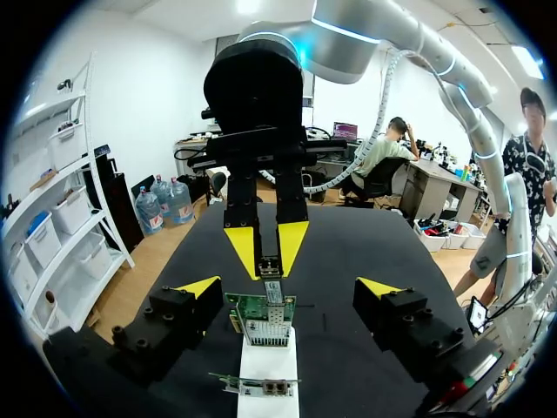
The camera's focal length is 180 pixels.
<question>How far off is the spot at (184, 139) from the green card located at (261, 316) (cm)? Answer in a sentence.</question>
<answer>A straight line from the green card located at (261, 316) to the spot at (184, 139) would be 290.8 centimetres long.</answer>
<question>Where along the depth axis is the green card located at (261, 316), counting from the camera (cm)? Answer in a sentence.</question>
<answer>The distance between the lens and the green card located at (261, 316) is 16.6 centimetres.</answer>
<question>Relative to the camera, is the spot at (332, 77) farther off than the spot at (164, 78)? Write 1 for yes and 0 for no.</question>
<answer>0</answer>
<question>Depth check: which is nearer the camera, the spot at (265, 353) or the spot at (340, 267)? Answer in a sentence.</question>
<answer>Checking the spot at (265, 353) against the spot at (340, 267), the one with less depth is the spot at (265, 353).</answer>
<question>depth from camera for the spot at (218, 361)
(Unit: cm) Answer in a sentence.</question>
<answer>Relative to the camera, the spot at (218, 361) sits at a depth of 19.0 centimetres.</answer>
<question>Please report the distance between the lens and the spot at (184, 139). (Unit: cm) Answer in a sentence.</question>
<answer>The depth of the spot at (184, 139) is 231.7 centimetres.</answer>
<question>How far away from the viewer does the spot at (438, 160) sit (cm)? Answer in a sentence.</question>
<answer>The camera sees the spot at (438, 160) at a depth of 204.0 centimetres.</answer>
